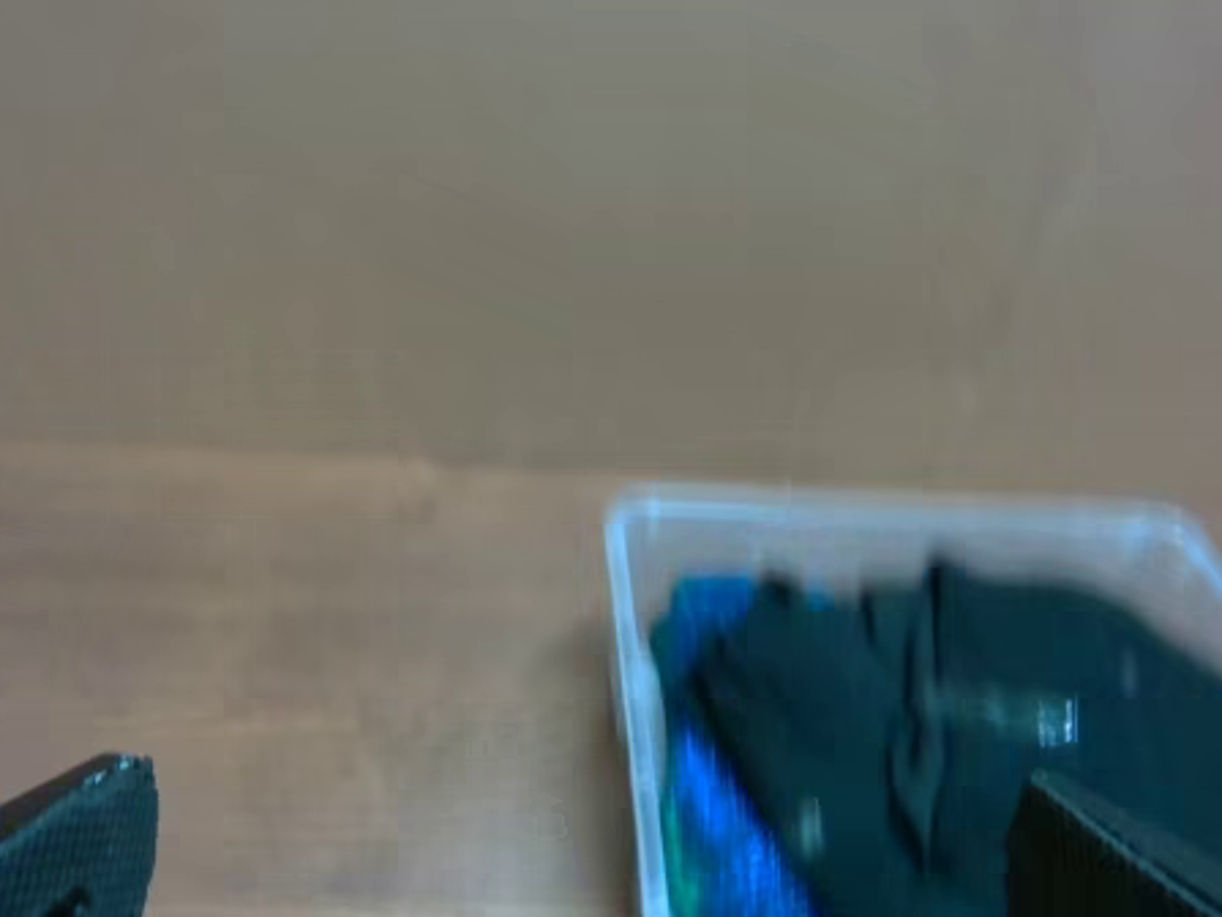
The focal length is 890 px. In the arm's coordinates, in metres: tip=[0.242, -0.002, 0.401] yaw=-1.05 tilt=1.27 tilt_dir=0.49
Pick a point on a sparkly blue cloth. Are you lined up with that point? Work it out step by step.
Sparkly blue cloth: at (740, 899)
Spot straight below the gripper: below the image
Offset right in the image ~ 0.108 m
Offset up in the image ~ 0.113 m
Image right, in the arm's axes = (cos(yaw), sin(yaw)) = (cos(-1.05), sin(-1.05)) = (0.498, -0.867)
Image up, in the arm's axes = (-sin(yaw), cos(yaw)) = (0.867, 0.498)
Move = offset right * image right + offset up * image up = 0.108 * (0.498, -0.867) + 0.113 * (0.867, 0.498) = (0.152, -0.037) m
New position = tip + move = (0.242, -0.002) + (0.152, -0.037) = (0.394, -0.039) m
Distance to move = sqrt(0.152**2 + (-0.037)**2) = 0.156 m
Lined up (within 0.02 m)? 0.156 >= 0.02, so no
